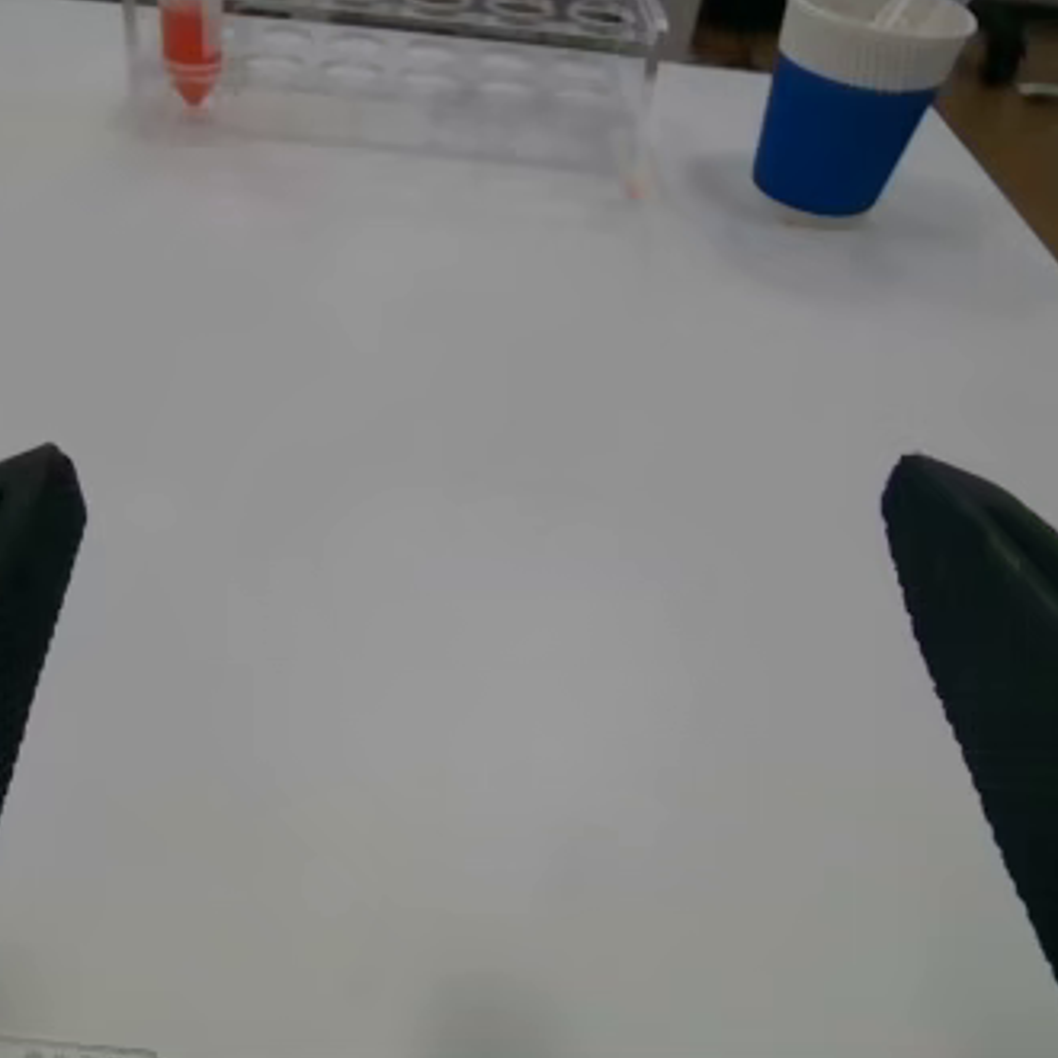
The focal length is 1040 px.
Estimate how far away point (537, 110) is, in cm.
49.2
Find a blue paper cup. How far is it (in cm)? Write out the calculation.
Position in the image: (857, 81)
Edge pixels: (774, 82), (921, 111)
Size in the image = √((921 − 774)² + (111 − 82)²) = 150 px
Real size ≈ 6.3 cm
Distance from the camera = focal length × real size / size in the image = 1040 × 6.3 / 150 = 43.7 cm
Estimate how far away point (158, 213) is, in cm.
44.4
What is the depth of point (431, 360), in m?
0.384
